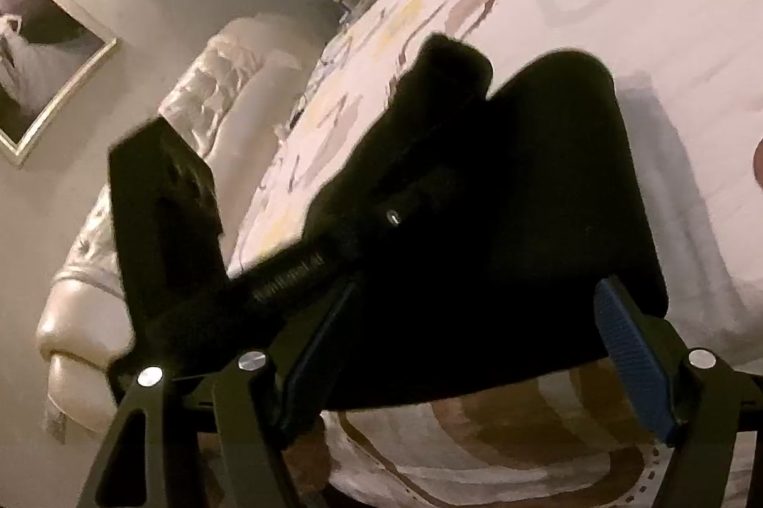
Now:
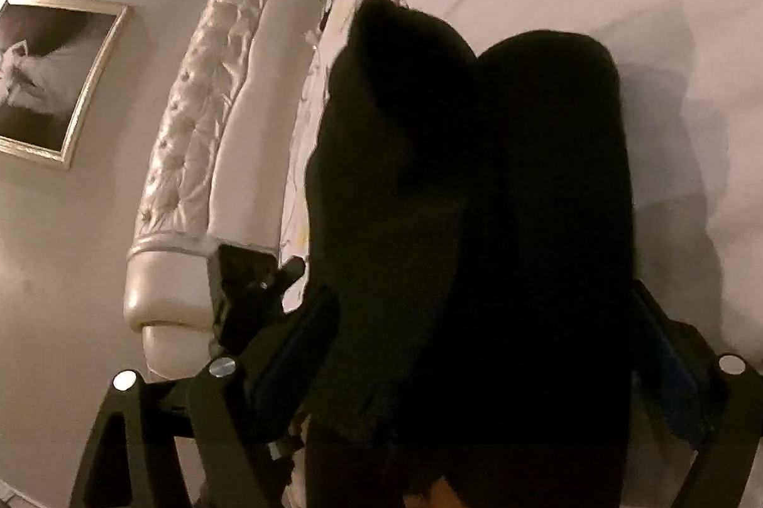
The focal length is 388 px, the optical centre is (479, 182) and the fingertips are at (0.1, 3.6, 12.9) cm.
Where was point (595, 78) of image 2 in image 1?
[598, 78]
